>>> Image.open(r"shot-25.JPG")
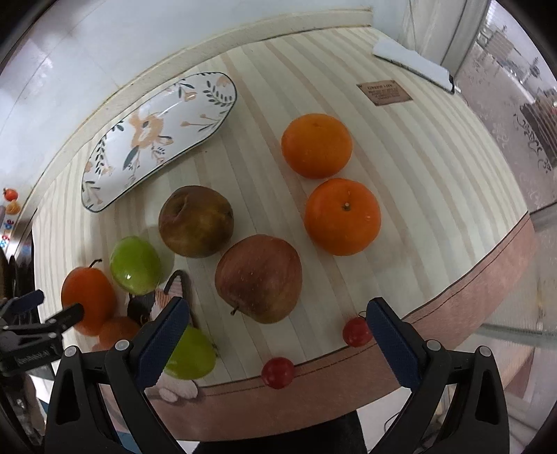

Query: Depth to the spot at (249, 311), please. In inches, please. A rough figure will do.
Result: 5 inches, roughly.
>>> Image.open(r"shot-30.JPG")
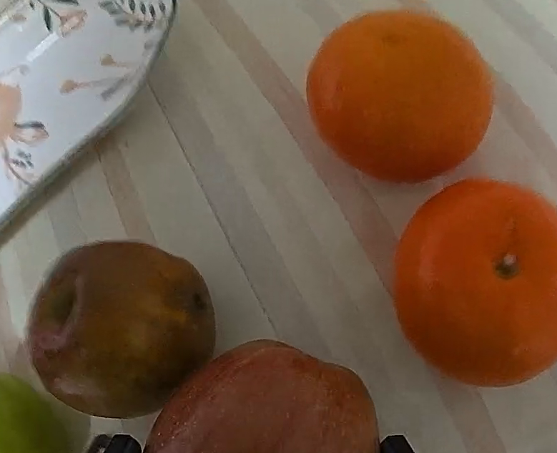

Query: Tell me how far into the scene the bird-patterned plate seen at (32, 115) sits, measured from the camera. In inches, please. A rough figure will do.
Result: 9 inches or so.
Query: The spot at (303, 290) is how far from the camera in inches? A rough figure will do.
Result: Roughly 6 inches.
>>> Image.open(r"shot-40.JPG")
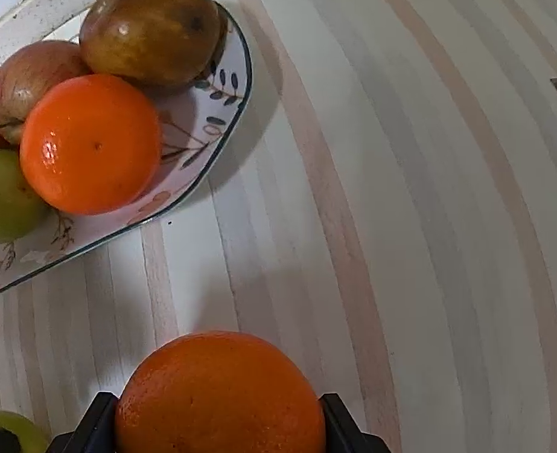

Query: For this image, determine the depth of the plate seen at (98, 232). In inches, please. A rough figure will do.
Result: Maybe 6 inches.
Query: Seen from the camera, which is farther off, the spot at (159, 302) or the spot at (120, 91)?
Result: It's the spot at (159, 302).
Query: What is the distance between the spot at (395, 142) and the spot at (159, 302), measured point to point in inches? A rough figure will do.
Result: Approximately 5 inches.
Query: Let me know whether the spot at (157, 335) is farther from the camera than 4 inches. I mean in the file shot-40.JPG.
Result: Yes
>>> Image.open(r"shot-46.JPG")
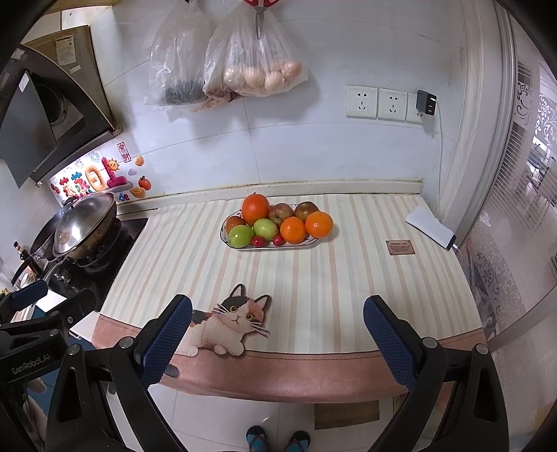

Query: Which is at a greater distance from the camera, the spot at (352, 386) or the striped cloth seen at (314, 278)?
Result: The striped cloth seen at (314, 278), by depth.
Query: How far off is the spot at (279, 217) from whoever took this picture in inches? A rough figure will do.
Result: Its depth is about 21 inches.
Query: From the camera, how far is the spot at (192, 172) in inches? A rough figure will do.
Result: That's 26 inches.
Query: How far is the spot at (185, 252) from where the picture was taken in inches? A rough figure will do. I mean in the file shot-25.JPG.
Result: Roughly 7 inches.
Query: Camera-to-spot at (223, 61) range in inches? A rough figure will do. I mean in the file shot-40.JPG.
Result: That's 7 inches.
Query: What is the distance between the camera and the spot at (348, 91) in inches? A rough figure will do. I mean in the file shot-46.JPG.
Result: Estimated at 17 inches.
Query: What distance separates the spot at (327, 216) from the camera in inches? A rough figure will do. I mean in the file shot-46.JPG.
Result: 19 inches from the camera.
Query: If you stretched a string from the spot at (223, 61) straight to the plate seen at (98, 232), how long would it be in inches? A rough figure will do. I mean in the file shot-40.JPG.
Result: Somewhere around 4 inches.
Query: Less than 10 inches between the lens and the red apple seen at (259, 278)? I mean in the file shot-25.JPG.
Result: Yes
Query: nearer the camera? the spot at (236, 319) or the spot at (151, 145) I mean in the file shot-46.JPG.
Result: The nearer one is the spot at (236, 319).
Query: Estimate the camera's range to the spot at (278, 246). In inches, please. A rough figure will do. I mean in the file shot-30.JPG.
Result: Maybe 7 inches.
